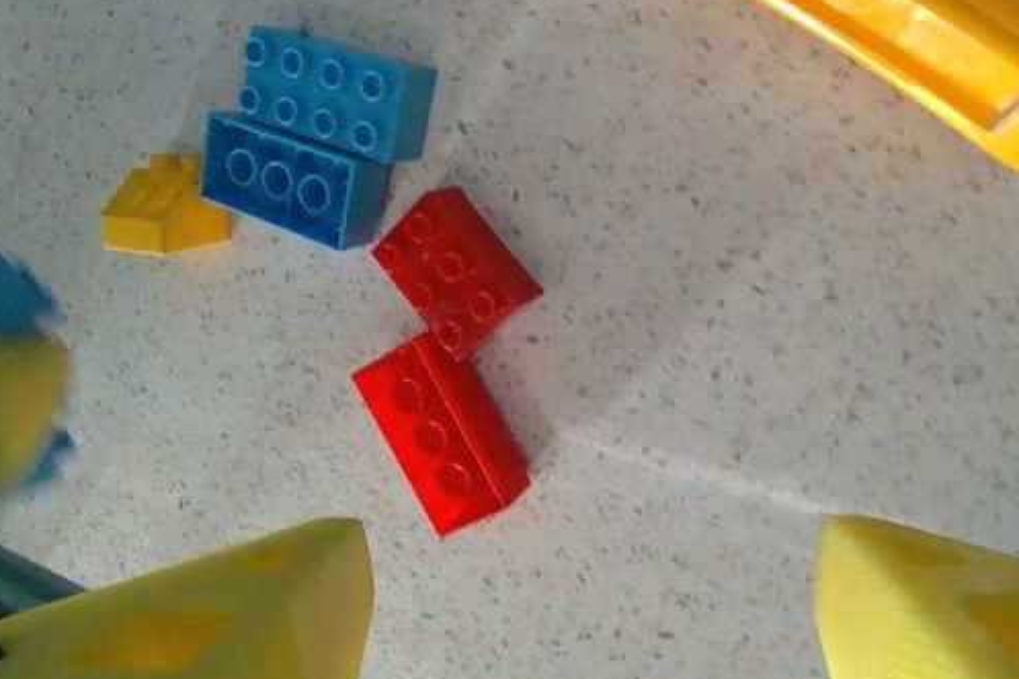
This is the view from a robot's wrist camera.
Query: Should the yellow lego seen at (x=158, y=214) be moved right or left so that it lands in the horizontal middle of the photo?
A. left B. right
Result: B. right
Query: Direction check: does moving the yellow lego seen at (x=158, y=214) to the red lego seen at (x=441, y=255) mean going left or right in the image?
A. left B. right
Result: B. right
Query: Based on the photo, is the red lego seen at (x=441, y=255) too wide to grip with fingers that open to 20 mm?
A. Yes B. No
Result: A. Yes
